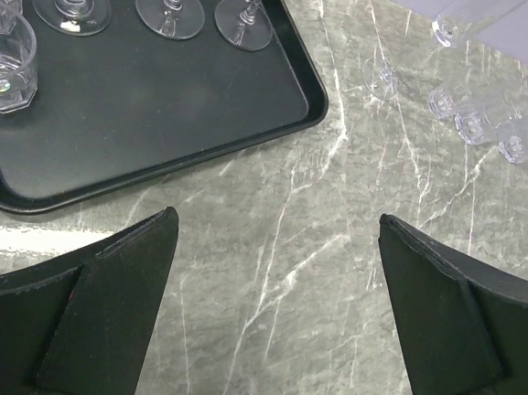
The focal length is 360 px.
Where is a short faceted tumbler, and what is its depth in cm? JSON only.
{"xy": [16, 38], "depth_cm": 29.4}
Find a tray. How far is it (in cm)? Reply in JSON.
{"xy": [134, 106], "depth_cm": 34.4}
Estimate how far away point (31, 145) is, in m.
0.295
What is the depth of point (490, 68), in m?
0.682
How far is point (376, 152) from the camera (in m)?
0.480
